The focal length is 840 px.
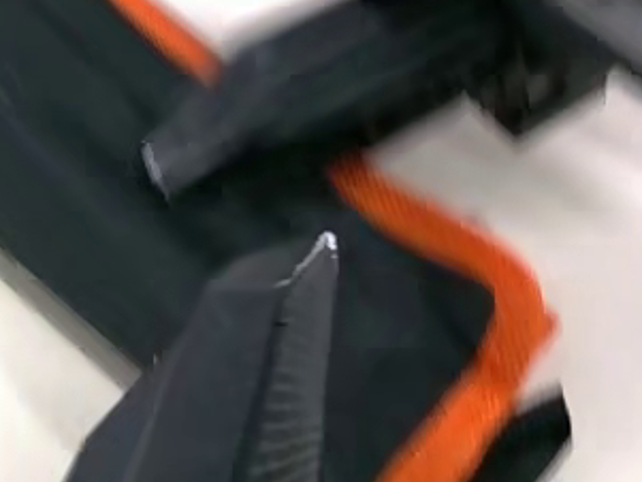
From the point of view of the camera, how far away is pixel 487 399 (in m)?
0.16

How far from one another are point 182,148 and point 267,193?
0.070 feet

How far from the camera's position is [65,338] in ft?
0.50

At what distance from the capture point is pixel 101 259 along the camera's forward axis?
0.16m

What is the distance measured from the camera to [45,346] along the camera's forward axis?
151mm

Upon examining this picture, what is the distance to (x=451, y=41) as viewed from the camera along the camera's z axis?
0.17 metres

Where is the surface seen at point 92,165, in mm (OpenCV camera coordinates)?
(-46, -16, 176)

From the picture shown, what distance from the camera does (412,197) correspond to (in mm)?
188

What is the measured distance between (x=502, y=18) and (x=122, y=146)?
8.4cm

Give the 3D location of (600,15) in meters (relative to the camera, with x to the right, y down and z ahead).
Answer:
(0.051, -0.041, 0.148)

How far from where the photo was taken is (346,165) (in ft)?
0.62

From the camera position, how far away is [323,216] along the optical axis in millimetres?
180

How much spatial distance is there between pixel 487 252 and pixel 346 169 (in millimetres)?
36

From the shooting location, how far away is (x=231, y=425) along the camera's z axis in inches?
2.54

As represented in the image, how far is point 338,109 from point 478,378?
0.06 meters

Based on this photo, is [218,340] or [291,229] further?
[291,229]

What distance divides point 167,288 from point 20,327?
0.03m

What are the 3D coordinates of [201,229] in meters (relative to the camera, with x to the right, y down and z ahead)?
(-0.023, -0.003, 0.171)
